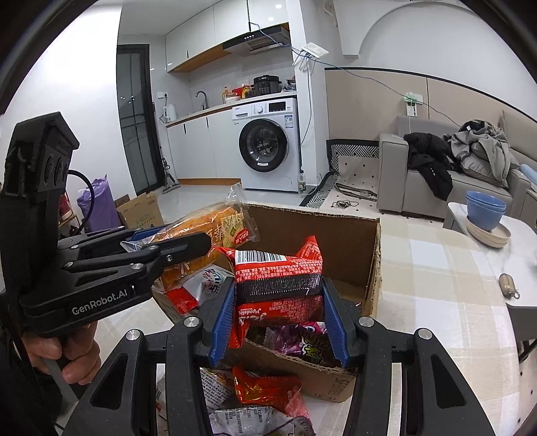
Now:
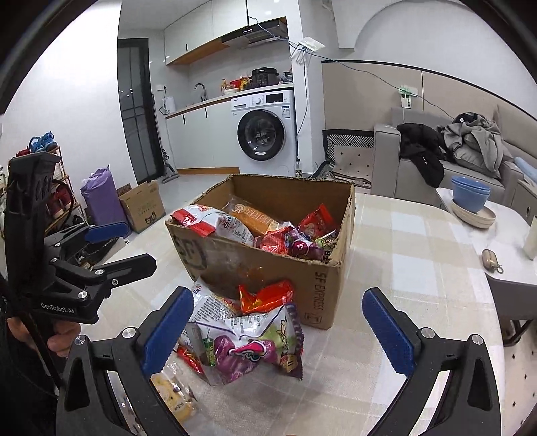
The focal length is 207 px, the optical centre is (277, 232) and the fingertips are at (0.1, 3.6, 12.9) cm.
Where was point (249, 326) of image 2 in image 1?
[249, 422]
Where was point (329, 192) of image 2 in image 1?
[351, 230]
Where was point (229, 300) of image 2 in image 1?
[223, 374]
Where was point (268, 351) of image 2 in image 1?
out of view
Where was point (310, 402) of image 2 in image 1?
out of view
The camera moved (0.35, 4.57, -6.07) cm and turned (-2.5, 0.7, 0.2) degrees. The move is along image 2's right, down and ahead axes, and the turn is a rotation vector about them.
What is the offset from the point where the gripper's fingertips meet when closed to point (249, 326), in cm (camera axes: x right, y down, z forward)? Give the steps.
Same point in image 1: (249, 422)
Lens distortion: too large to triangulate
Depth by eye ≈ 15.4 cm
Right of the camera ≈ -2.3 cm
Down from the camera ≈ 7.6 cm
From the fingertips = (right, down, depth) - fingertips = (-2.3, 7.6, 15.4) - (0.1, 3.6, 12.9) = (-2.4, 4.0, 2.5) cm
If I closed now, would that point be between the fingertips? no
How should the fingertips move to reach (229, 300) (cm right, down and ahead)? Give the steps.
Same point in image 1: (223, 374)
Lens distortion: too large to triangulate
Depth by eye ≈ 21.0 cm
Right of the camera ≈ -5.2 cm
Down from the camera ≈ 7.3 cm
From the fingertips = (right, down, depth) - fingertips = (-5.2, 7.3, 21.0) - (0.1, 3.6, 12.9) = (-5.3, 3.7, 8.1) cm
If I closed now, would that point be between the fingertips? no
